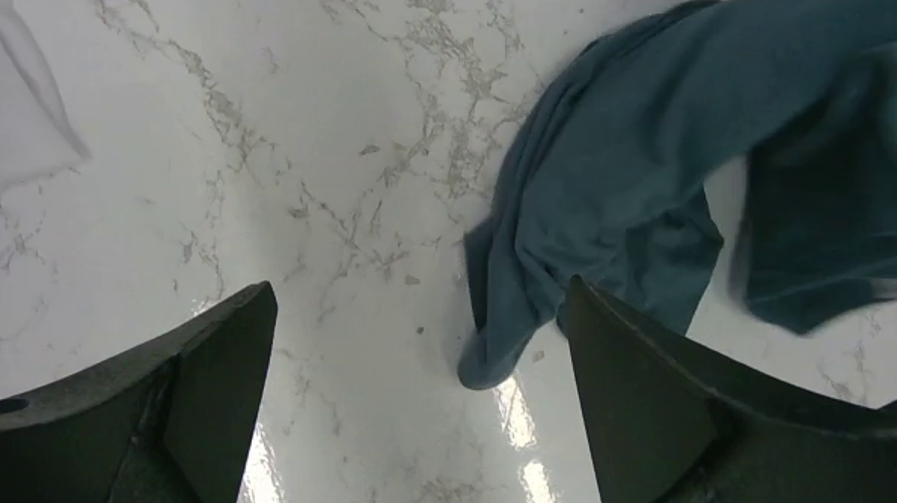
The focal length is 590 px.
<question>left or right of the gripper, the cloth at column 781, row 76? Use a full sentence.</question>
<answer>For alignment with the cloth at column 781, row 76, the direction of travel is right.</answer>
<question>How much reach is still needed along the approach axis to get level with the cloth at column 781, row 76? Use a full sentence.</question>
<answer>The fingertips would come level with the cloth at column 781, row 76 after a forward move of 18.9 centimeters.</answer>
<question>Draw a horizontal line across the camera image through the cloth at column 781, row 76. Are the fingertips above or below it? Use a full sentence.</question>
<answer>The fingertips appear below the cloth at column 781, row 76 in the camera image.</answer>
